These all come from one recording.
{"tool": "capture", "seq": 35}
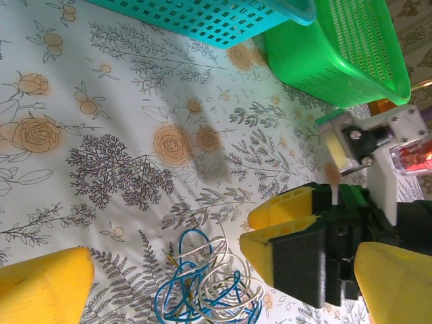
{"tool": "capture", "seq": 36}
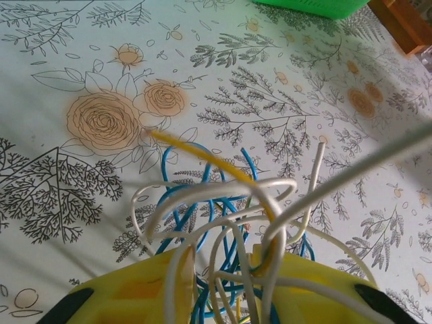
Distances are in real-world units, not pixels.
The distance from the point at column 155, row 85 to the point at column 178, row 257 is 127 millimetres.
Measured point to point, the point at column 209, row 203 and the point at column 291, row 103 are 126 millimetres apart.
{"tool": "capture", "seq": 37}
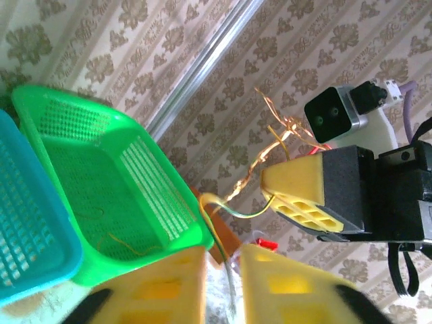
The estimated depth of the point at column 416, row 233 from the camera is 153 millimetres.
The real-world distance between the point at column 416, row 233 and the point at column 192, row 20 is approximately 642 millimetres.
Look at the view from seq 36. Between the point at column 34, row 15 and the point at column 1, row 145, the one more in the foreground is the point at column 1, row 145.
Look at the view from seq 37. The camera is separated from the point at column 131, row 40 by 550 millimetres.
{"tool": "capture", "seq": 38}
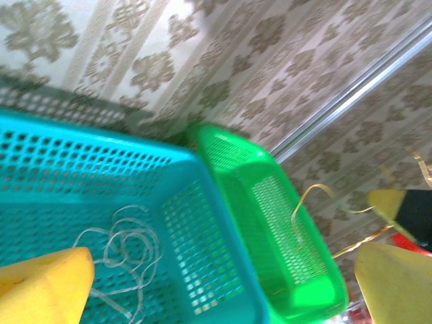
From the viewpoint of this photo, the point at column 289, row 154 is 856 millimetres away.
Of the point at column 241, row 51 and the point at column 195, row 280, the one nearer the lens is the point at column 195, row 280.
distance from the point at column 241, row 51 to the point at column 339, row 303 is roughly 453 millimetres
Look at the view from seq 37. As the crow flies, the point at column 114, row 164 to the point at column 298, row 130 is 459 millimetres.
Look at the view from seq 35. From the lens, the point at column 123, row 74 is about 238 millimetres away.
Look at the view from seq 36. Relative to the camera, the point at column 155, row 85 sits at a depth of 174 millimetres.
